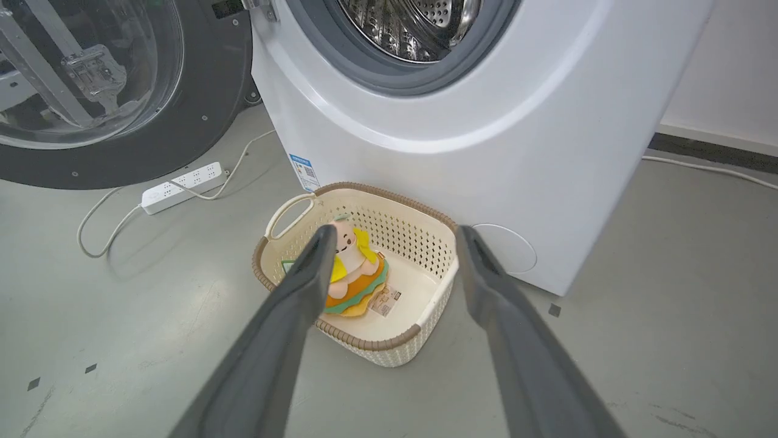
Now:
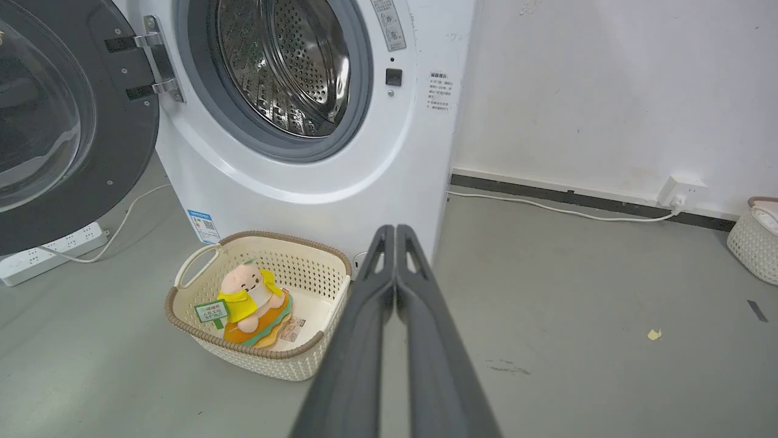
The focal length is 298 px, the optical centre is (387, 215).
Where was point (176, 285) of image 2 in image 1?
[266, 235]
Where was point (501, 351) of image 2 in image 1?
[672, 395]
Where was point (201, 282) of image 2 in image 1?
[294, 234]
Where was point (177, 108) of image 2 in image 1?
[271, 30]
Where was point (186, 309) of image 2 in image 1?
[275, 263]
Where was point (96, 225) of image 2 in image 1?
[218, 164]
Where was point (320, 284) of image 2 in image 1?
[421, 254]
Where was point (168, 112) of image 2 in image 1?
[261, 35]
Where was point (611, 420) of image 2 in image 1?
out of view
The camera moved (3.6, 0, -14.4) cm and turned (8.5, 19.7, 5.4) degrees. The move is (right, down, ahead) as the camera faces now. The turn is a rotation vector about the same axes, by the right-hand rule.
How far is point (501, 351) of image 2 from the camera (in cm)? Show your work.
Same point in image 1: (672, 395)
Lens distortion: too large to triangulate
Estimated depth ≈ 60.4 cm
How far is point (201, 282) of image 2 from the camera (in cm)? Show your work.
Same point in image 1: (294, 234)
Lens distortion: small
With the camera's turn undone = (294, 234) rotated by (-8.5, -19.7, -5.4) degrees = (163, 304)
Disparity in x = 163 - 201 = -38 px
Pixels from centre = 163 - 387 = -224 px
Depth = (focal length × move right - pixels from centre × move ahead) / disparity = (298 × 3.6 - (-224) × (-14.4)) / (-38) = (1072.8 - 3225.6) / (-38) = -2152.8 / (-38) = 56.7 cm
